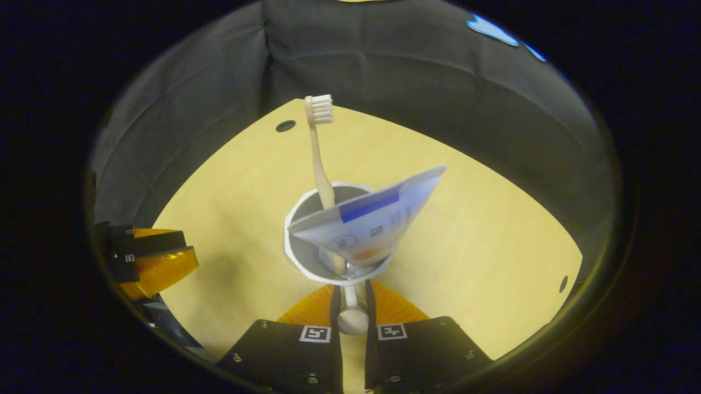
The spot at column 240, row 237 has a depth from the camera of 0.241 m.
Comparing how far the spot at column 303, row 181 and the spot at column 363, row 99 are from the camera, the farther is the spot at column 363, row 99.
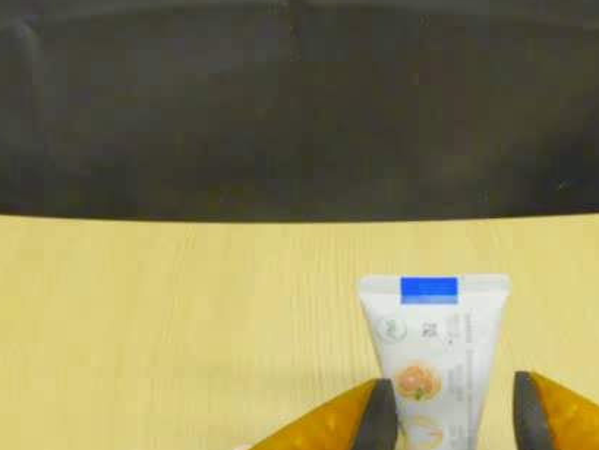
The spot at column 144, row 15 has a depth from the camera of 0.419 m.
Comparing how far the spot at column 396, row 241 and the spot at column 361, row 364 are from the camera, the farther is the spot at column 396, row 241.
